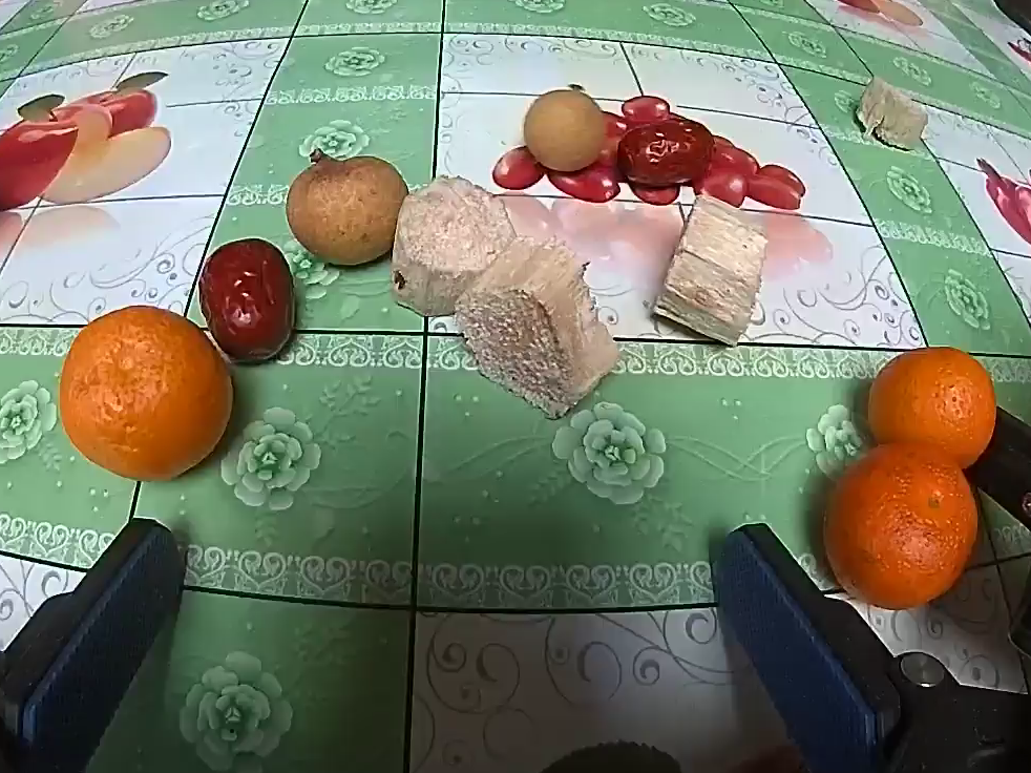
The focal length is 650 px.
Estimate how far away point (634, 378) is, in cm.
13.7
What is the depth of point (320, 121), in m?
0.190
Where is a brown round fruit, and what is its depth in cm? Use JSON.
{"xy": [342, 203], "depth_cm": 13.7}
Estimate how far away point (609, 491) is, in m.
0.122
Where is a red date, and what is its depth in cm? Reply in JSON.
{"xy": [244, 279], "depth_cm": 13.1}
